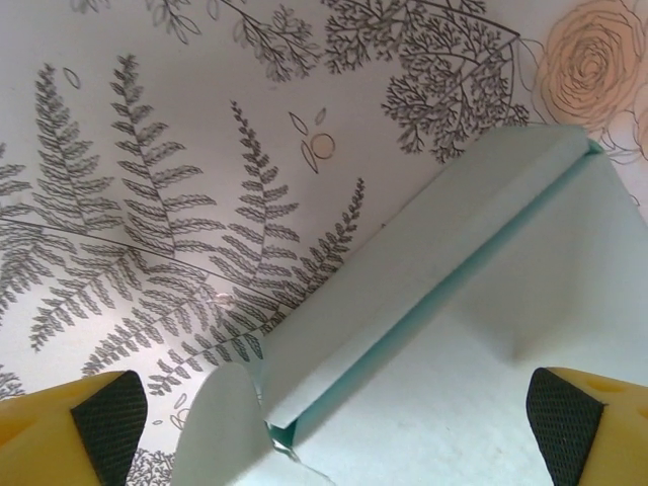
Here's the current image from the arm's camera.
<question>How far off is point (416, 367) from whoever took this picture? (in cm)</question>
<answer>Estimated at 9.8 centimetres.</answer>
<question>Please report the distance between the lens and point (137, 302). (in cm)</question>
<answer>Its depth is about 12.3 centimetres.</answer>
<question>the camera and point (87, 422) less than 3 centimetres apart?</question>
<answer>No</answer>
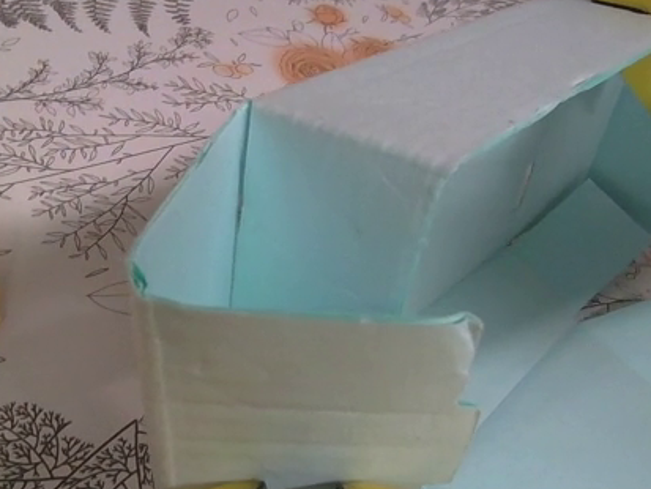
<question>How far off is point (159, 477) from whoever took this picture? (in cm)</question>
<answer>Estimated at 8.7 centimetres.</answer>
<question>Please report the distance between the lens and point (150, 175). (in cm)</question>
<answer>Its depth is about 23.2 centimetres.</answer>
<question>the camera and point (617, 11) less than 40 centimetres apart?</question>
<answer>Yes</answer>
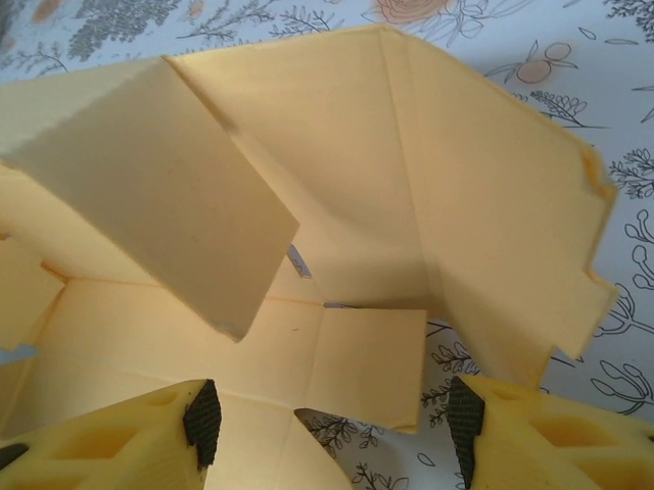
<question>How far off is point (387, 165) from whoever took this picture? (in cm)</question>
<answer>Estimated at 8.3 centimetres.</answer>
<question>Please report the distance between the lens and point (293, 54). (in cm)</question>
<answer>Its depth is about 6.8 centimetres.</answer>
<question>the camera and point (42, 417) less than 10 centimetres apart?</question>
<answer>No</answer>
